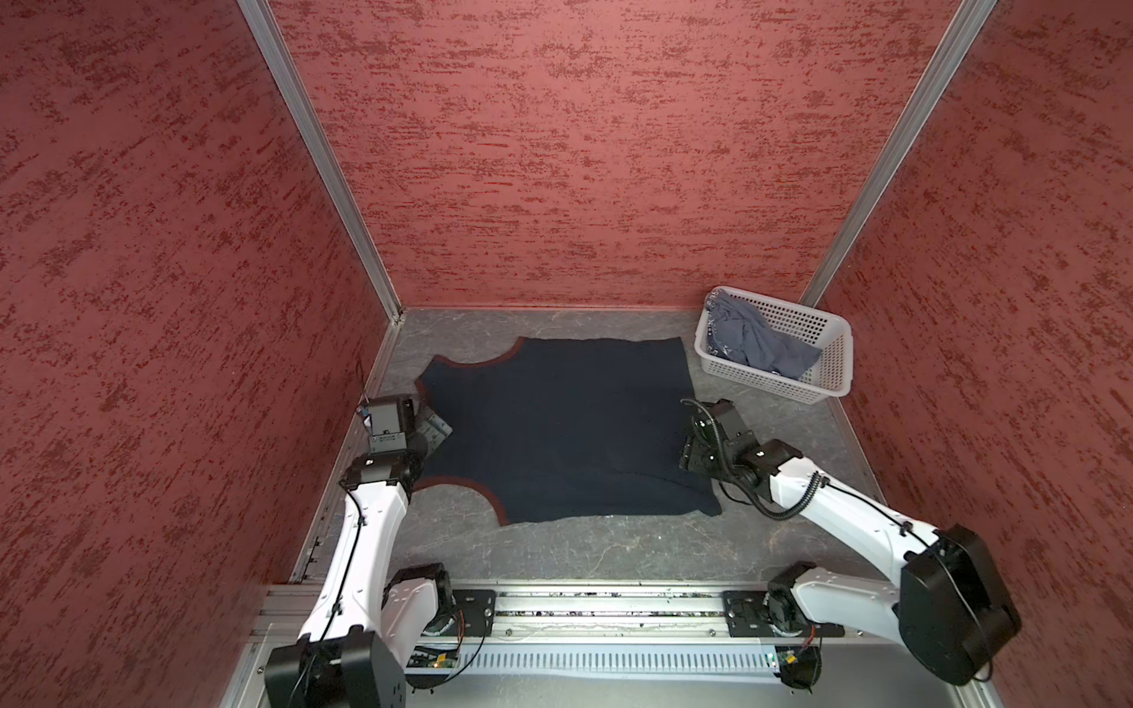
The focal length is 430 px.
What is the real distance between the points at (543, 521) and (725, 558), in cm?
36.0
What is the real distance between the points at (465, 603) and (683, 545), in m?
0.417
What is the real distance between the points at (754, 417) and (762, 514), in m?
0.500
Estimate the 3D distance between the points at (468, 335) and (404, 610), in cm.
73.5
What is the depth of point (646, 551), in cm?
82.5
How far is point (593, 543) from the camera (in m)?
0.835
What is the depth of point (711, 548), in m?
0.834
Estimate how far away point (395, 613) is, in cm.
54.8
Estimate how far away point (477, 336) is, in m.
1.182
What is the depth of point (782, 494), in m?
0.582
